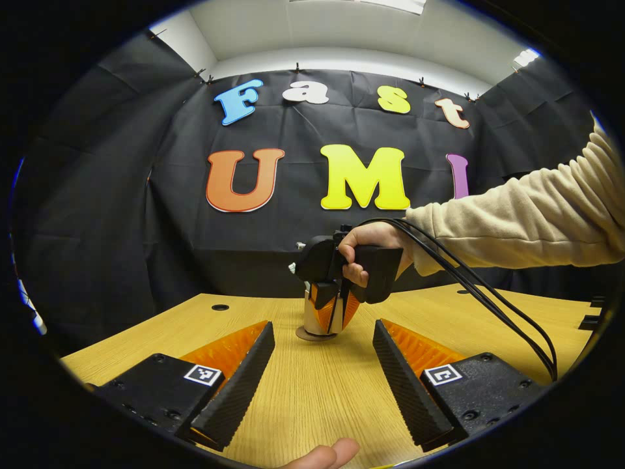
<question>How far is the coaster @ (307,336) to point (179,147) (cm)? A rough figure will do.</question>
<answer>89 cm</answer>
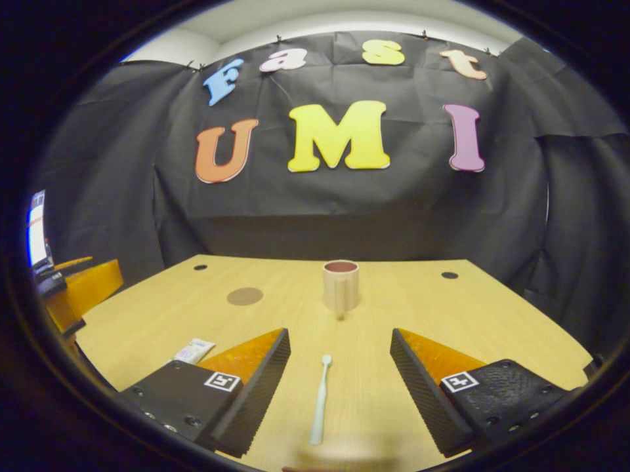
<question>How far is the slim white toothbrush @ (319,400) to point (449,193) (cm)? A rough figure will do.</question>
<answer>73 cm</answer>
